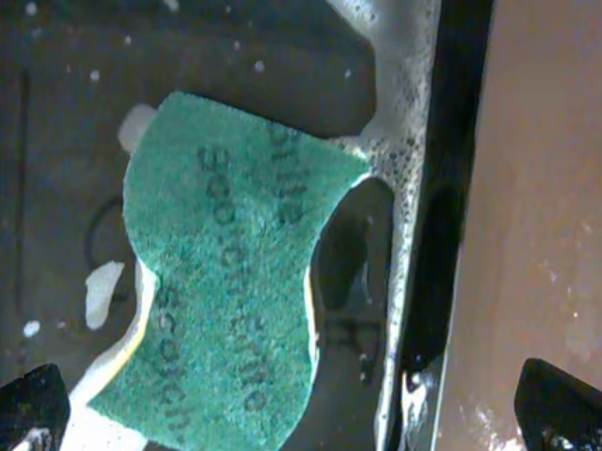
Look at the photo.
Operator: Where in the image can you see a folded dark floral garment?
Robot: I don't see a folded dark floral garment.
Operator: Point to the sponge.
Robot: 231,297
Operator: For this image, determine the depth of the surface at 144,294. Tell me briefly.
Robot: About 14.9 cm from the camera.
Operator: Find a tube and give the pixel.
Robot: No tube in view, so I can't say.
